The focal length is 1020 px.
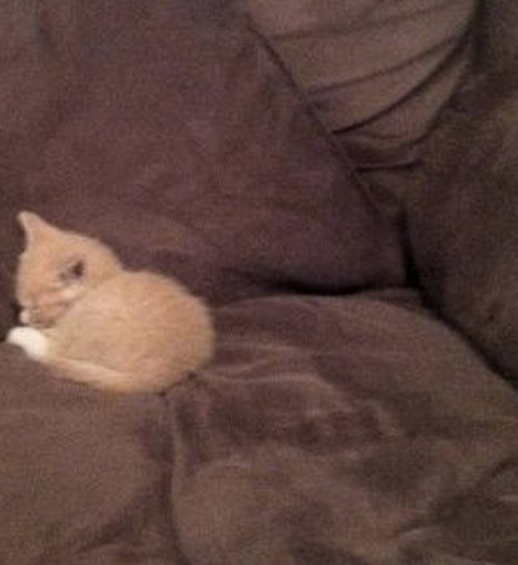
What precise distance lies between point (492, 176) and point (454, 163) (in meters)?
0.08

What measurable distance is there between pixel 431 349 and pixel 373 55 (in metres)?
0.40

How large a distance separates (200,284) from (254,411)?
265 millimetres

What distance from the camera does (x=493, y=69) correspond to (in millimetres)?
1281

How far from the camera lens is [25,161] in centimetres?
109

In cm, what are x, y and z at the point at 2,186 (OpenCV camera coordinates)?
(-28, -10, 108)

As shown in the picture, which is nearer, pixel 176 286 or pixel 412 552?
pixel 412 552

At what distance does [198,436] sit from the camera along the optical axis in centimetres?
90

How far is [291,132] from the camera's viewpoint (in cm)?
118

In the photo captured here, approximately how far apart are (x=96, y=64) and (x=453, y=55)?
459mm

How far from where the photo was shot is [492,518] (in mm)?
796

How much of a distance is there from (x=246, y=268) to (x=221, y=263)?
1.2 inches

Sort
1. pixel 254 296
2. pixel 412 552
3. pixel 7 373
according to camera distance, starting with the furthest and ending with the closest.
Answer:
pixel 254 296
pixel 7 373
pixel 412 552

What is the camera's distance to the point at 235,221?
116cm

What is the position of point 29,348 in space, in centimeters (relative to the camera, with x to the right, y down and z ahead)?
(-25, 7, 110)

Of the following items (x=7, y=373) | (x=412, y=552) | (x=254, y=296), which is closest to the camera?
(x=412, y=552)

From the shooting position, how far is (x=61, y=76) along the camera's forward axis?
1.09 meters

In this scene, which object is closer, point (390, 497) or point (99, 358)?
point (390, 497)

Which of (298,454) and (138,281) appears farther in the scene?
(138,281)

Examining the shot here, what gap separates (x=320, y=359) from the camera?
103 centimetres

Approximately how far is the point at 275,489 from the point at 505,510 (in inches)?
6.9

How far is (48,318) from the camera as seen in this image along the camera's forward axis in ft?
3.67

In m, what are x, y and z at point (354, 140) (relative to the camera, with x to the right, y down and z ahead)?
(0.12, -0.18, 1.28)
